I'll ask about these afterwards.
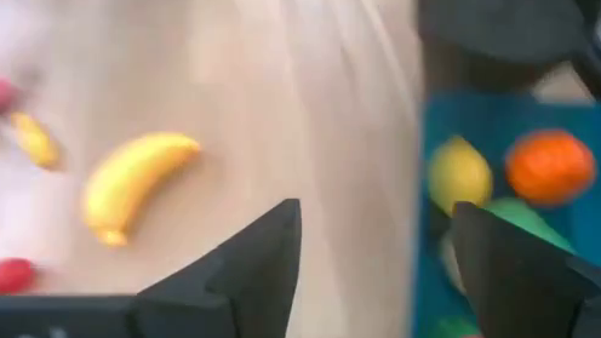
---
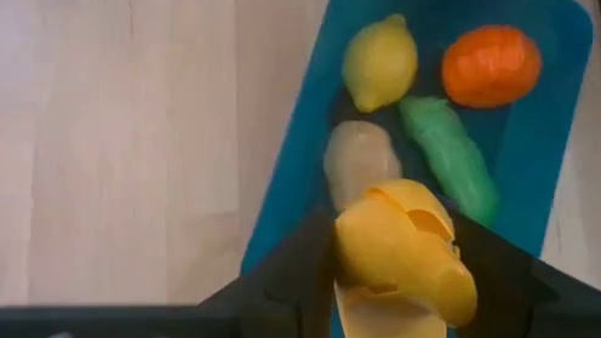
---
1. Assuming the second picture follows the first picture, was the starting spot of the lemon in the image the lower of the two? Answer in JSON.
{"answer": "yes"}
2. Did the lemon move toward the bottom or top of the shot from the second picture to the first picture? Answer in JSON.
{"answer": "bottom"}
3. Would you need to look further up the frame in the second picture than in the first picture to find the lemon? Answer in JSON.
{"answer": "yes"}
